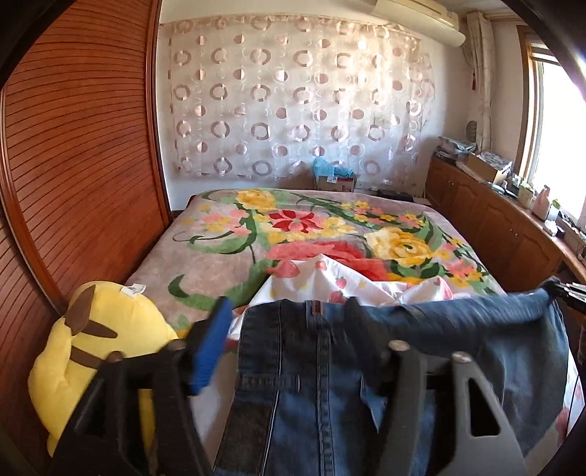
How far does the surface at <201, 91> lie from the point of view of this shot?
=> 130.7cm.
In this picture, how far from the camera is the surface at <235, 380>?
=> 17.9cm.
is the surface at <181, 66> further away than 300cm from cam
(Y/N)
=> N.
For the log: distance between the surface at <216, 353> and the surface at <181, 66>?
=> 191.1cm.
